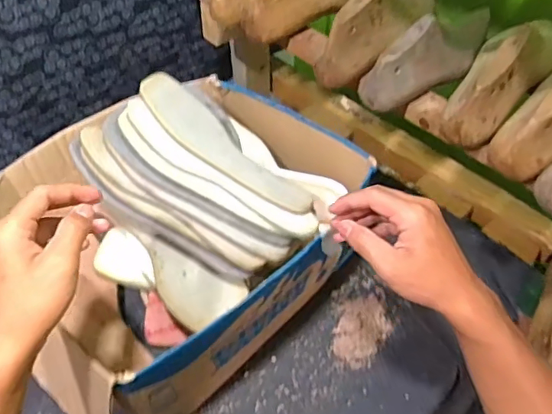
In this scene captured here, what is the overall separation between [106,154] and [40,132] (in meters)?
0.27

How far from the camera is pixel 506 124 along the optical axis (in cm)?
51.6

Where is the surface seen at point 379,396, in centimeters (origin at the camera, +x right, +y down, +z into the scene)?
(11.7, 21.4, 58.5)

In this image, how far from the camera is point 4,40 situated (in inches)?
25.58

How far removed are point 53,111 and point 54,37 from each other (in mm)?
109

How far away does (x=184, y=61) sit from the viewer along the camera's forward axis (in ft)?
2.94

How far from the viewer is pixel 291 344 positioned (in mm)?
625

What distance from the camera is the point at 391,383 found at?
23.30 inches

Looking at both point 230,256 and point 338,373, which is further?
point 338,373

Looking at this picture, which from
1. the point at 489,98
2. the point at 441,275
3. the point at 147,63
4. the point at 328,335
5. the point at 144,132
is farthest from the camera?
the point at 147,63

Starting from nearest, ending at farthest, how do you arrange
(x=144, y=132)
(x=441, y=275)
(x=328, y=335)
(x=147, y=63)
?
(x=441, y=275) → (x=144, y=132) → (x=328, y=335) → (x=147, y=63)

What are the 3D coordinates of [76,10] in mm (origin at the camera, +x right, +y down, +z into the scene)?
(-271, -267, 701)

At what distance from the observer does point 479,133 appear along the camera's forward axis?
519mm

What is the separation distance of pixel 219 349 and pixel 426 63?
368mm

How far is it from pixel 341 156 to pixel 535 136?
0.20 meters

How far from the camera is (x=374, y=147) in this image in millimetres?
856

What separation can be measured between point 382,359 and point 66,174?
443mm

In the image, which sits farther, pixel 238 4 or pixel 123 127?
pixel 238 4

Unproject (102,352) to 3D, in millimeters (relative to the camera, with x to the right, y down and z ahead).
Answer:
(-190, 159, 566)

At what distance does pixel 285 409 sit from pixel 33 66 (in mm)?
550

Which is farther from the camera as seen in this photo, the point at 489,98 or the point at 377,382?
the point at 377,382

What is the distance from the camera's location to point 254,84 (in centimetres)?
91.5

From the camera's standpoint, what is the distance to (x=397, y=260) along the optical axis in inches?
16.33
